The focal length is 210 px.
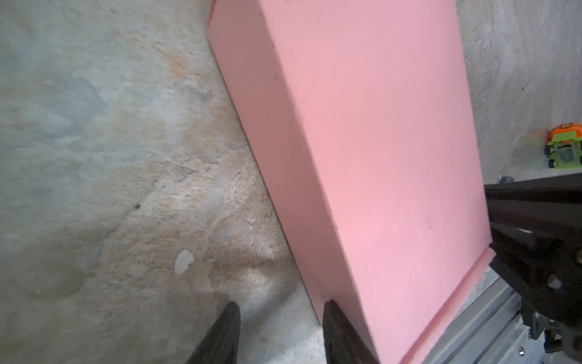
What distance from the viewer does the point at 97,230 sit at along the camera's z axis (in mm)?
71

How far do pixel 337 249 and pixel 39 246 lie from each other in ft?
0.33

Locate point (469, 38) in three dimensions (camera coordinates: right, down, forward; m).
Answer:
(0.156, -0.117, 0.197)

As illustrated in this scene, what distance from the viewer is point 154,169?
0.08 m

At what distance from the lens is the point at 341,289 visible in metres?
0.08

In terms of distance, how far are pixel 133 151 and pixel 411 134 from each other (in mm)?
113

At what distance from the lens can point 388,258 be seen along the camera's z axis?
3.28 inches

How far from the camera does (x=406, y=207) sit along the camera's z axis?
9.1cm

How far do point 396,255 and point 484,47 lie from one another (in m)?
0.23

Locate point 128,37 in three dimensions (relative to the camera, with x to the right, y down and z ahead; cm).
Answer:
(-6.0, -5.0, 7.7)

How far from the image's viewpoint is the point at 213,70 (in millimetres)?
91

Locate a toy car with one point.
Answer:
[568, 145]

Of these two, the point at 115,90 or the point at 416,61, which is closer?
the point at 115,90

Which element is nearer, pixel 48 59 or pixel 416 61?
pixel 48 59

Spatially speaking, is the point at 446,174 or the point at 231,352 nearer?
the point at 231,352

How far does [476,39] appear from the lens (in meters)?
0.20

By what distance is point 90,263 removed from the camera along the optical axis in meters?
0.07
